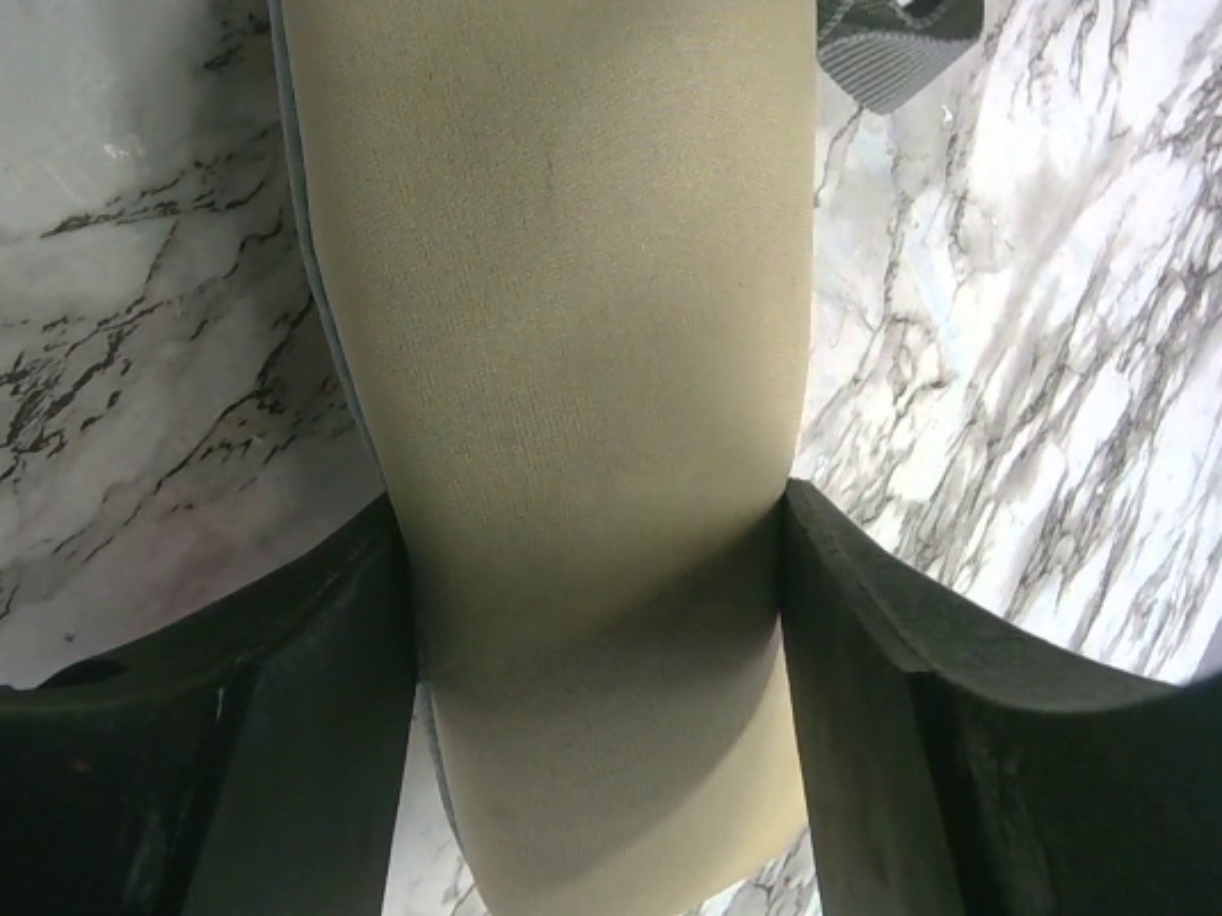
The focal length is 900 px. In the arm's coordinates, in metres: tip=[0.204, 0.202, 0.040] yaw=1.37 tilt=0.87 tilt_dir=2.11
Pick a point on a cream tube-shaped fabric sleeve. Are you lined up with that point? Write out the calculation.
Cream tube-shaped fabric sleeve: at (553, 28)
Going straight down, the gripper lands at: (606, 504)
Error right in the picture ≈ -0.023 m
Error up in the picture ≈ 0.072 m
Picture right, in the arm's axes = (cos(yaw), sin(yaw)) = (cos(1.37), sin(1.37)) = (0.199, 0.980)
Picture up, in the arm's axes = (-sin(yaw), cos(yaw)) = (-0.980, 0.199)
Move = error right * picture right + error up * picture up = -0.023 * (0.199, 0.980) + 0.072 * (-0.980, 0.199) = (-0.075, -0.008) m
Goal = tip + move = (0.204, 0.202) + (-0.075, -0.008) = (0.129, 0.194) m
Length of the move = sqrt((-0.075)^2 + (-0.008)^2) = 0.075 m
Lined up (within 0.02 m)? 0.075 >= 0.02, so no
